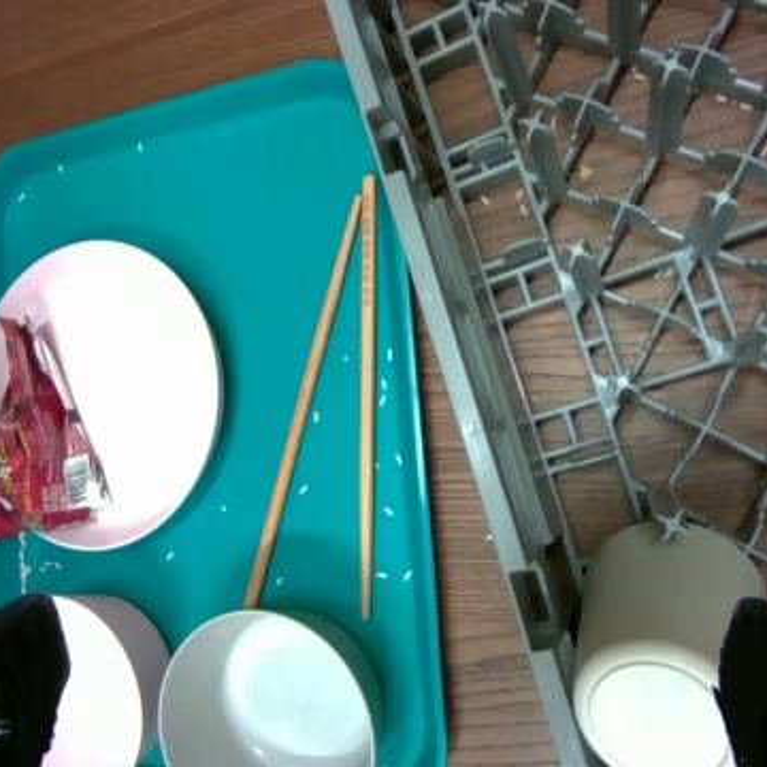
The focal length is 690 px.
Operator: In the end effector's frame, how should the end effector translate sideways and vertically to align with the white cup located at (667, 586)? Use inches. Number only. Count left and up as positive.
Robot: (-4.0, -4.1)
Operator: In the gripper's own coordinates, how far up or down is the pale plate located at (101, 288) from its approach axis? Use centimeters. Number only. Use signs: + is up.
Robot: -5.5
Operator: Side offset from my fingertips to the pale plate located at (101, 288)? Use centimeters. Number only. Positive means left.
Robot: +18.2
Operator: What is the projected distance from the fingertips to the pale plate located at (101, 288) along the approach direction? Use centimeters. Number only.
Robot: 33.9
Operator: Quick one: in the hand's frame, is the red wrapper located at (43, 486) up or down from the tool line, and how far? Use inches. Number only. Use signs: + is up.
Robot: -6.4
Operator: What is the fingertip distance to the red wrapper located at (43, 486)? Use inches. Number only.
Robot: 15.3
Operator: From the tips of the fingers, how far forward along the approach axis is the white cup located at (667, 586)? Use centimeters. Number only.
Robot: 12.9
